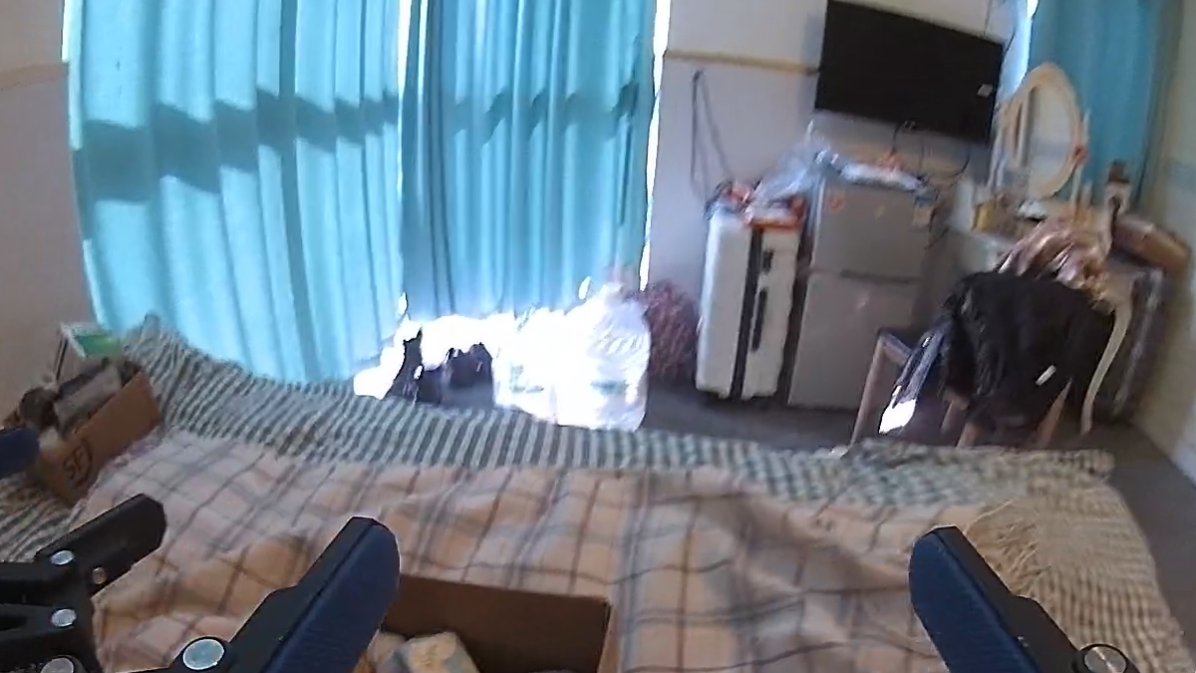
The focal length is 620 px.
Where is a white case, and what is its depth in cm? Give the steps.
Pixel: (748, 274)
Opposite edges: (702, 301), (790, 309)
Size in the image = sqrt((790 - 702)**2 + (309 - 301)**2) = 88 px
True size ~ 28.5 cm
Distance = focal length * true size / size in the image = 620 * 28.5 / 88 = 200.8 cm
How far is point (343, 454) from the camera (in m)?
0.628
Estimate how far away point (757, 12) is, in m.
1.925
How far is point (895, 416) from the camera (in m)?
1.295
